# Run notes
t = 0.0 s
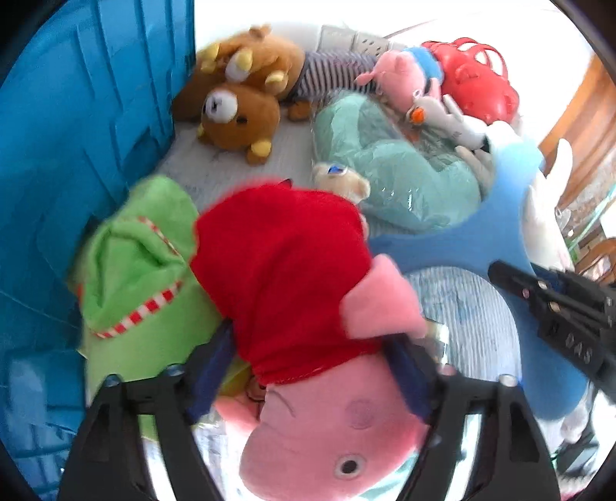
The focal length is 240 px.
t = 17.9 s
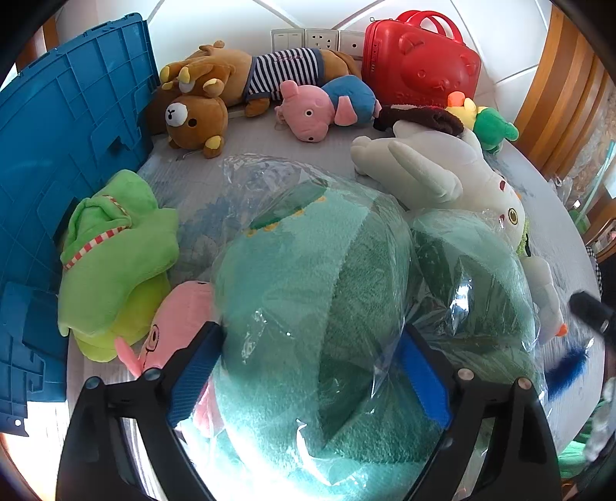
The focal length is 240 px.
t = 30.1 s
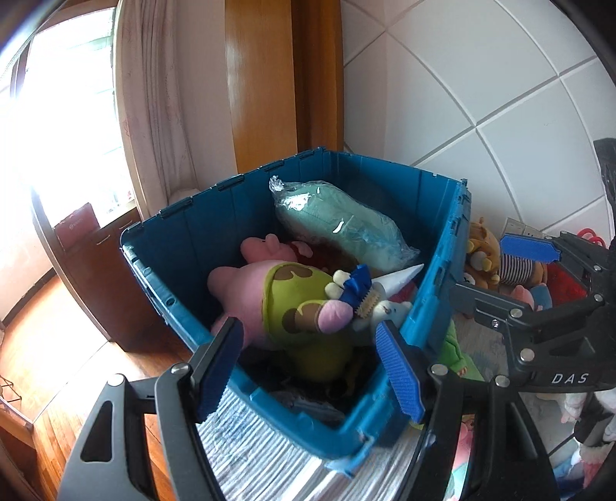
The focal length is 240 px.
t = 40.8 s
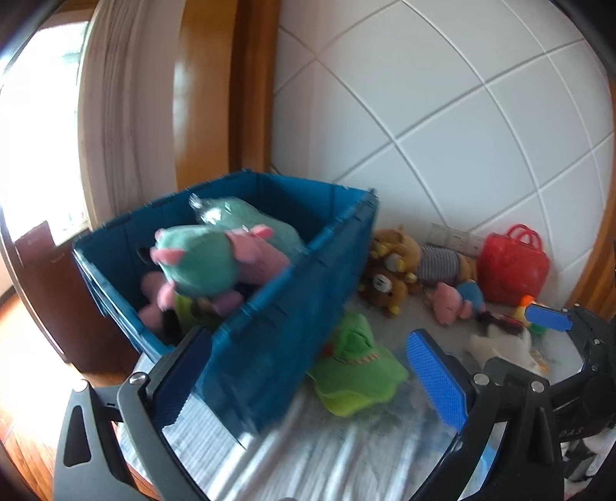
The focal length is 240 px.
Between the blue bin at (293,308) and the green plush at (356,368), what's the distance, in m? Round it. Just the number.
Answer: 0.21
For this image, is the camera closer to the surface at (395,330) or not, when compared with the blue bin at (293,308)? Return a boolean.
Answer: false
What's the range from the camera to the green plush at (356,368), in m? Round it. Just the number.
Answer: 0.36
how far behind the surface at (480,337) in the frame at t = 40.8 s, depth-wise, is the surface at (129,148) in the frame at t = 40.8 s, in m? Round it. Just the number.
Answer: 0.55
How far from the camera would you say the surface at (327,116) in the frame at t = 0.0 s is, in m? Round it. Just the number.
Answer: 0.27
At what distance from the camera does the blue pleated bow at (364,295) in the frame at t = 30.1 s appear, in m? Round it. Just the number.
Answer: 0.28
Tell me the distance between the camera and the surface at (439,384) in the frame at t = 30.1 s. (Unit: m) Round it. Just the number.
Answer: 0.07
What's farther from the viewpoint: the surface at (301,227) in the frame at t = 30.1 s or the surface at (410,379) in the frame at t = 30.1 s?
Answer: surface at (301,227) in the frame at t = 30.1 s
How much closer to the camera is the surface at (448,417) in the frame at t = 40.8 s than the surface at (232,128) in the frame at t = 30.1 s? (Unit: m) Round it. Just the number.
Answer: 0.71
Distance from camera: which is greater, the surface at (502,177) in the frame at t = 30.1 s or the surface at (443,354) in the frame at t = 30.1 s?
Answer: surface at (502,177) in the frame at t = 30.1 s
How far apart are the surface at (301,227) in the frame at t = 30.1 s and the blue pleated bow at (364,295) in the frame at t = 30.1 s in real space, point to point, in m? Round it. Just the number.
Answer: 0.17
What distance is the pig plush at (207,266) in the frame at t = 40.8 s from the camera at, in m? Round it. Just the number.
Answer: 0.25
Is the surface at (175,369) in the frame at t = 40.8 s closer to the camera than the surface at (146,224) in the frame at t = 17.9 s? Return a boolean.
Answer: true
